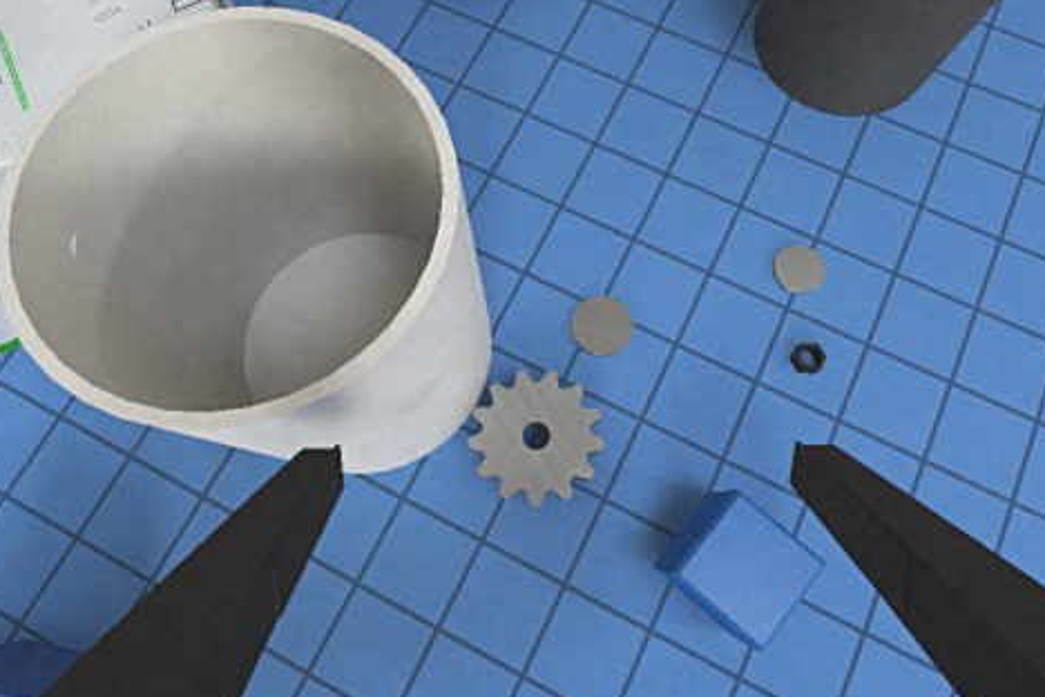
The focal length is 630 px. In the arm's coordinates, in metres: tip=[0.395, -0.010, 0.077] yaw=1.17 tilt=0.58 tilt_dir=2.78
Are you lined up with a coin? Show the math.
Coin: at (601, 327)
Where the gripper would land: (553, 486)
Offset right in the picture ≈ 0.018 m
Offset up in the picture ≈ 0.054 m
Picture right, in the arm's axes = (cos(yaw), sin(yaw)) = (cos(1.17), sin(1.17)) = (0.390, 0.921)
Picture up, in the arm's axes = (-sin(yaw), cos(yaw)) = (-0.921, 0.390)
Move = offset right × picture right + offset up × picture up = 0.018 × (0.390, 0.921) + 0.054 × (-0.921, 0.390) = (-0.043, 0.038) m
Target = tip + move = (0.395, -0.010) + (-0.043, 0.038) = (0.352, 0.028) m
Length of the move = √((-0.043)² + 0.038²) = 0.057 m
Lined up (within 0.02 m)? 0.057 ≥ 0.02, so no
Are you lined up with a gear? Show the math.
Gear: at (537, 463)
Where the gripper would land: (553, 486)
Offset right in the picture ≈ -0.005 m
Offset up in the picture ≈ 0.007 m
Picture right, in the arm's axes = (cos(yaw), sin(yaw)) = (cos(1.17), sin(1.17)) = (0.390, 0.921)
Picture up, in the arm's axes = (-sin(yaw), cos(yaw)) = (-0.921, 0.390)
Move = offset right × picture right + offset up × picture up = -0.005 × (0.390, 0.921) + 0.007 × (-0.921, 0.390) = (-0.008, -0.002) m
Target = tip + move = (0.395, -0.010) + (-0.008, -0.002) = (0.387, -0.012) m
Length of the move = √((-0.008)² + (-0.002)²) = 0.008 m
Lined up (within 0.02 m)? 0.008 < 0.02, so yes
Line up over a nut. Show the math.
Nut: at (813, 351)
Where the gripper would land: (553, 486)
Offset right in the picture ≈ 0.091 m
Offset up in the picture ≈ 0.045 m
Picture right, in the arm's axes = (cos(yaw), sin(yaw)) = (cos(1.17), sin(1.17)) = (0.390, 0.921)
Picture up, in the arm's axes = (-sin(yaw), cos(yaw)) = (-0.921, 0.390)
Move = offset right × picture right + offset up × picture up = 0.091 × (0.390, 0.921) + 0.045 × (-0.921, 0.390) = (-0.006, 0.101) m
Target = tip + move = (0.395, -0.010) + (-0.006, 0.101) = (0.389, 0.091) m
Length of the move = √((-0.006)² + 0.101²) = 0.101 m
Lined up before the move (within 0.02 m)? 0.101 ≥ 0.02, so no
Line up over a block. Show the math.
Block: at (740, 566)
Where the gripper would land: (553, 486)
Offset right in the picture ≈ 0.050 m
Offset up in the picture ≈ -0.022 m
Picture right, in the arm's axes = (cos(yaw), sin(yaw)) = (cos(1.17), sin(1.17)) = (0.390, 0.921)
Picture up, in the arm's axes = (-sin(yaw), cos(yaw)) = (-0.921, 0.390)
Move = offset right × picture right + offset up × picture up = 0.050 × (0.390, 0.921) + (-0.022) × (-0.921, 0.390) = (0.040, 0.037) m
Target = tip + move = (0.395, -0.010) + (0.040, 0.037) = (0.435, 0.027) m
Length of the move = √(0.040² + 0.037²) = 0.054 m
Lined up before the move (within 0.02 m)? 0.054 ≥ 0.02, so no
